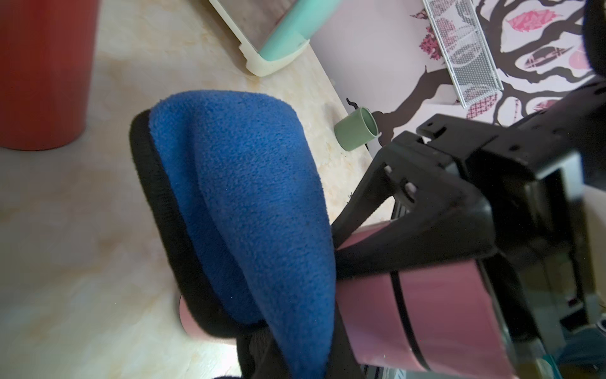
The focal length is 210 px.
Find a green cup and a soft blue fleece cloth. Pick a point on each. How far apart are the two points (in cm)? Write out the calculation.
Green cup: at (356, 129), depth ≈ 49.2 cm
Soft blue fleece cloth: at (230, 142), depth ≈ 7.8 cm
Gap in the image plane ≈ 17.7 cm
Depth gap = 49.2 - 7.8 = 41.4 cm
Distance = √(gap in the image plane² + depth gap²) = √(17.7² + 41.4²) = 45.0 cm
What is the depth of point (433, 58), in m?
0.550
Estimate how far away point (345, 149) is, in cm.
53.7
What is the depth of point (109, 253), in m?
0.171
